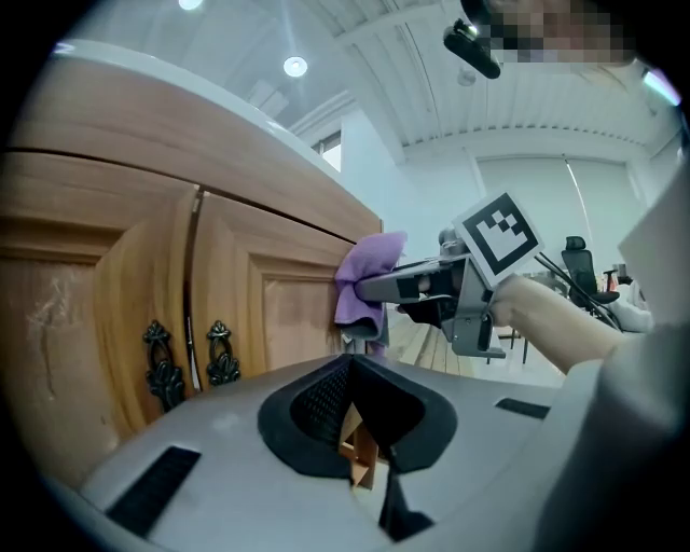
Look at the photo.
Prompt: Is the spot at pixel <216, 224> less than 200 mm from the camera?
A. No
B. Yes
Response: B.

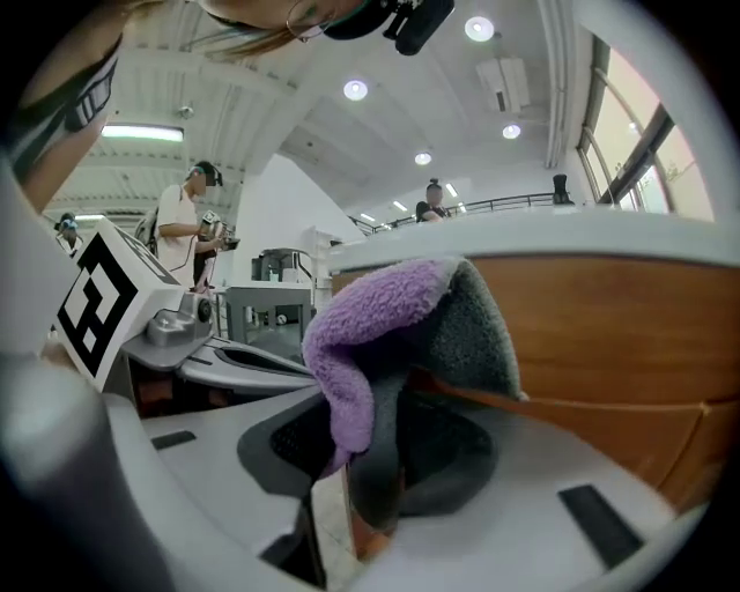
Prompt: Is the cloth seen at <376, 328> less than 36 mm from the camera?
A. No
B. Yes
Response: A.

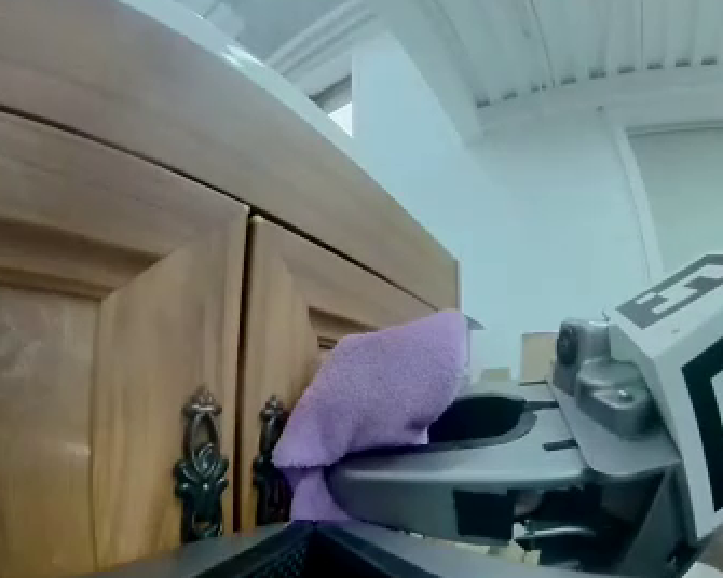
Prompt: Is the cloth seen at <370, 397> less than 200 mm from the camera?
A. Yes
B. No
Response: A.

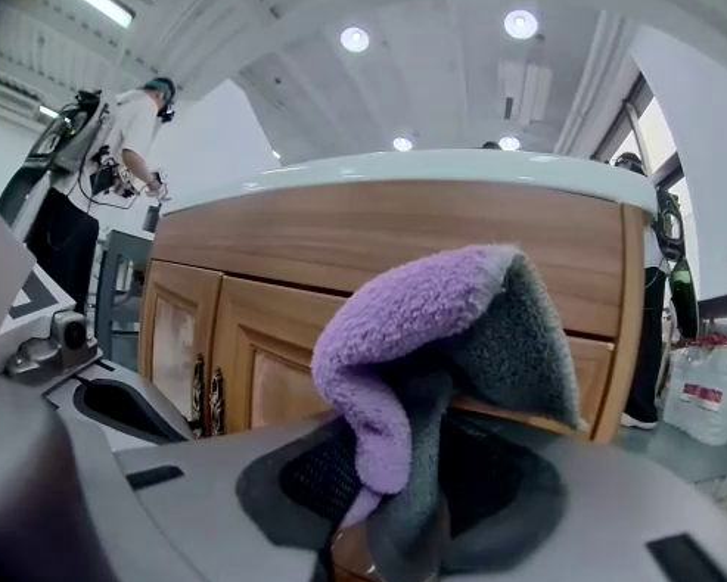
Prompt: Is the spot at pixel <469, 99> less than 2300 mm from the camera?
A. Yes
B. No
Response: B.

